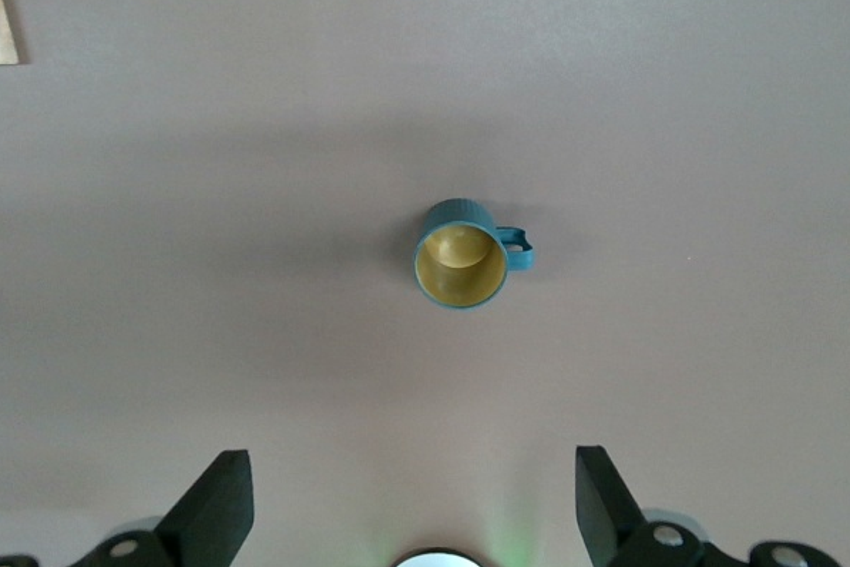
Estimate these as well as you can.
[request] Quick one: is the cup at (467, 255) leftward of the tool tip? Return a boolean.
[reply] false
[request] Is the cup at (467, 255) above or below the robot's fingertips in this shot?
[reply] above
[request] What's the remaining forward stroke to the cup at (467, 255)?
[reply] 0.406 metres
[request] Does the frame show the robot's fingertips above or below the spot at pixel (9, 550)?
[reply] above
